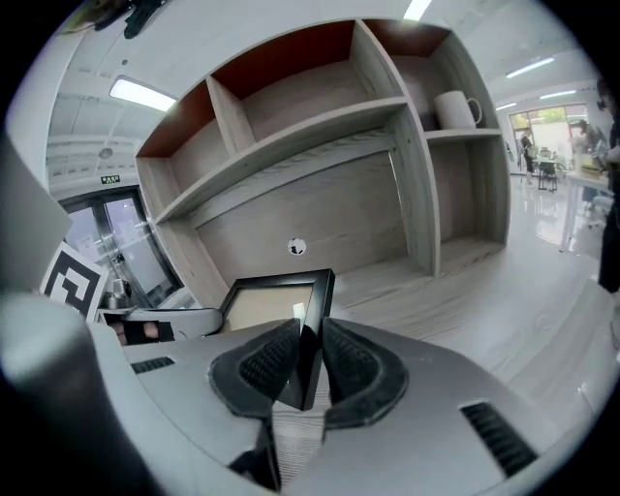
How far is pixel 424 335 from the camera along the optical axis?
16.7 centimetres

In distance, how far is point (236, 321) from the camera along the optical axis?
0.142 metres

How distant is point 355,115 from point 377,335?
0.285 m

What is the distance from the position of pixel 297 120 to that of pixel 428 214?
13.93 inches

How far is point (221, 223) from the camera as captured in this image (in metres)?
0.396

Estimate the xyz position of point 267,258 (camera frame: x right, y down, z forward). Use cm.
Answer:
(-13.1, 3.4, 42.7)

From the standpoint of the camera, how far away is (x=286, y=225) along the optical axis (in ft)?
1.261

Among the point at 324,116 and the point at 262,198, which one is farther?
the point at 262,198

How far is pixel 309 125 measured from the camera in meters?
0.182

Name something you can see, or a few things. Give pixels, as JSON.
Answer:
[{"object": "white mug", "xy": [455, 108]}]

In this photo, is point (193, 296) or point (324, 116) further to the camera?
point (193, 296)

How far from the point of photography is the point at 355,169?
0.315m

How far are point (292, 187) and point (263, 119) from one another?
19.4 centimetres

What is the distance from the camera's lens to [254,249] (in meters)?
0.420

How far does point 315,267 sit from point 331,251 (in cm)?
7.0

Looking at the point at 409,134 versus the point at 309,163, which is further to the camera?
the point at 309,163

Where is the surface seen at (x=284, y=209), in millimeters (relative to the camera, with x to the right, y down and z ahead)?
(-71, -96, 369)

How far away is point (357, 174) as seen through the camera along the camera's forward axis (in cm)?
32.0
